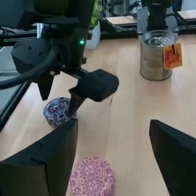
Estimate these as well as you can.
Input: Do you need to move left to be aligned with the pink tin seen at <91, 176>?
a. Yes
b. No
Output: a. Yes
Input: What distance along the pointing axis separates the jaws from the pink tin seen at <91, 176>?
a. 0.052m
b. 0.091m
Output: b. 0.091m
